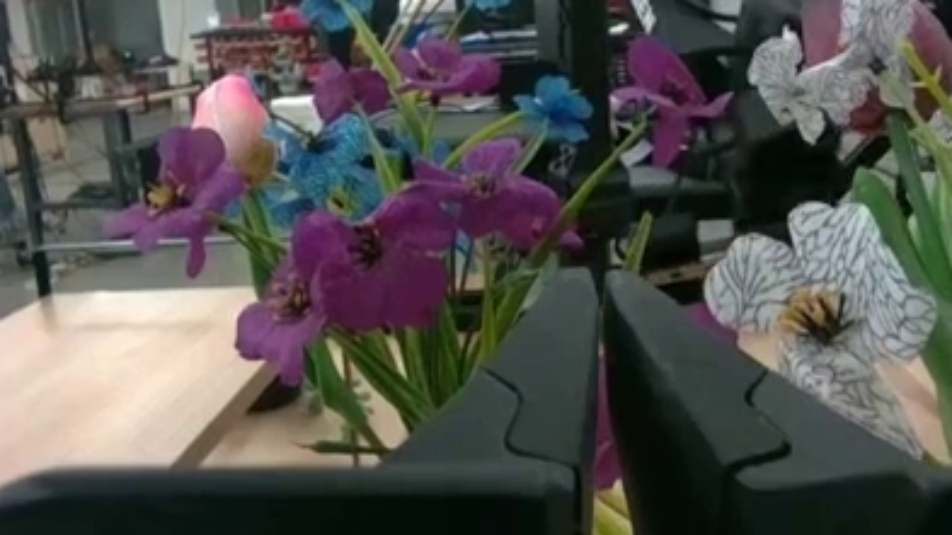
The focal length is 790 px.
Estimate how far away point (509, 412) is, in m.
0.066
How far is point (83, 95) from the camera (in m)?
3.658
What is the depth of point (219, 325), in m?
0.436
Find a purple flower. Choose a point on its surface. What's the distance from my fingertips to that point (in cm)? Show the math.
Where the fingertips would meet: pixel (600, 303), depth ≈ 11.0 cm
Purple flower: pixel (199, 185), depth ≈ 20.3 cm
Ahead = object depth − fingertip depth = 20.3 − 11.0 = 9.3 cm
Right of the fingertips ≈ -9.5 cm
Down from the fingertips ≈ -1.4 cm
Straight-line distance = √(ahead² + right² + down²) = √(9.3² + (-9.5)² + (-1.4)²) = 13.4 cm
